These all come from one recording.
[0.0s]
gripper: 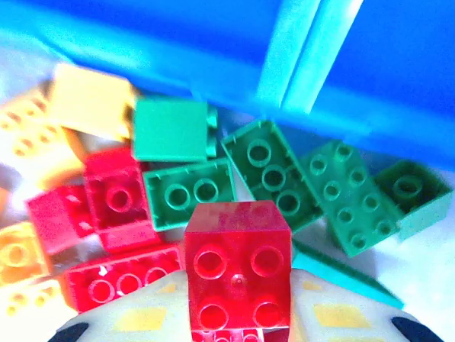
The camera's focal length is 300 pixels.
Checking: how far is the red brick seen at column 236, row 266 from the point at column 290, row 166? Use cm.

Approx. 9.0cm.

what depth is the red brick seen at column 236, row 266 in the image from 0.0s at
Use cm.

Approx. 8.8cm.

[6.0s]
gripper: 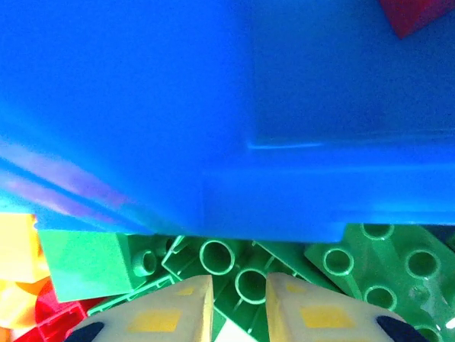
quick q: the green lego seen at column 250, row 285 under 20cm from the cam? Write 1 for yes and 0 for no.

1

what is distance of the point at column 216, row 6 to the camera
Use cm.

Approx. 7.5cm.

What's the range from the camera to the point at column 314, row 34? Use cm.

Approx. 10.4cm.

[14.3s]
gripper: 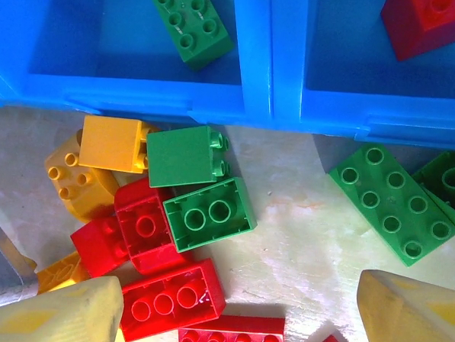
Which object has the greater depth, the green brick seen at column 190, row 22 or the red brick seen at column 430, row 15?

The green brick.

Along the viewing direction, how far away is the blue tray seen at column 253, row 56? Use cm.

Approx. 10.7cm.

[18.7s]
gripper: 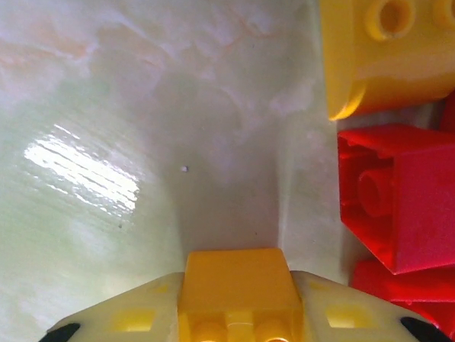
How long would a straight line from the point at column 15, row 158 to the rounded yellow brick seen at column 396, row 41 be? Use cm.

Approx. 10.9cm.

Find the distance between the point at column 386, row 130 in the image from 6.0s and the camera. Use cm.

Approx. 10.0cm.

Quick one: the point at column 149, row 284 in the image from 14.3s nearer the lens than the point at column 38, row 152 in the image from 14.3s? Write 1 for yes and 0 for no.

1

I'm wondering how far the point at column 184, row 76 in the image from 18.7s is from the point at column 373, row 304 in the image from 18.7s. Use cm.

Approx. 7.7cm.

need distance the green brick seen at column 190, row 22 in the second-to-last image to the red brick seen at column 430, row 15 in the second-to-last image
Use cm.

Approx. 12.6cm.

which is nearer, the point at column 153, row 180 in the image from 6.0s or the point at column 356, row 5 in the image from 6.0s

The point at column 153, row 180 in the image from 6.0s.

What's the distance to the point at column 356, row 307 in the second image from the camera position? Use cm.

Approx. 6.6cm.

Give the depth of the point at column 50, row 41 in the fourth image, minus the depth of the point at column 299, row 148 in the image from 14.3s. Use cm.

-10.2cm.

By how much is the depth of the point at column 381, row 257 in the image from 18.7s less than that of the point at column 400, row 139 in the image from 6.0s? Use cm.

2.1cm.

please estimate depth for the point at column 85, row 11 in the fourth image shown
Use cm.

Approx. 8.0cm.

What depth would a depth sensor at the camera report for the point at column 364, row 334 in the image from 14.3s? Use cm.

Approx. 17.1cm.

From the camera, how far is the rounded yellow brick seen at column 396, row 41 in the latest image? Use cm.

Approx. 6.7cm.

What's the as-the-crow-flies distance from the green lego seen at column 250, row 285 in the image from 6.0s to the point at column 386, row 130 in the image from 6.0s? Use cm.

Approx. 7.2cm.

